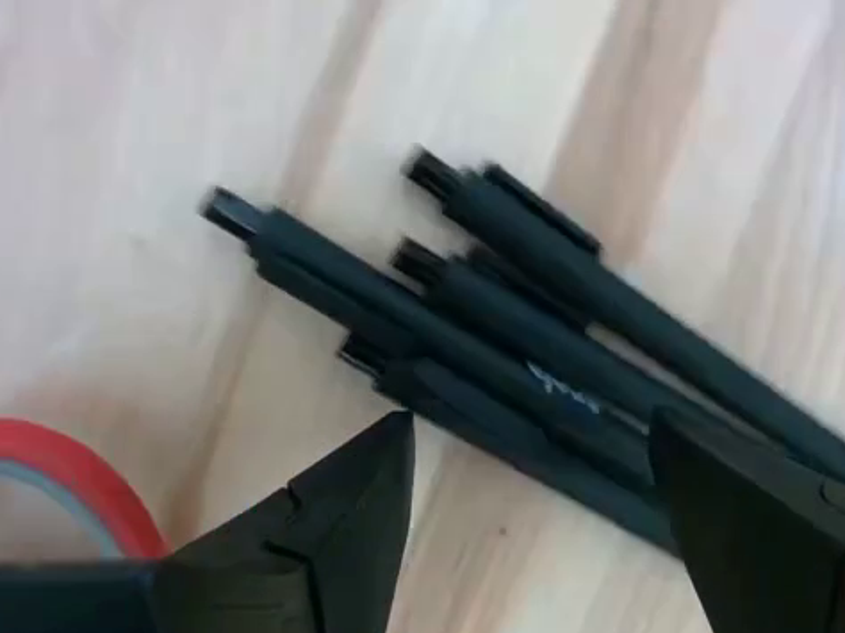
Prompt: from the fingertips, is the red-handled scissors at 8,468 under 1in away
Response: no

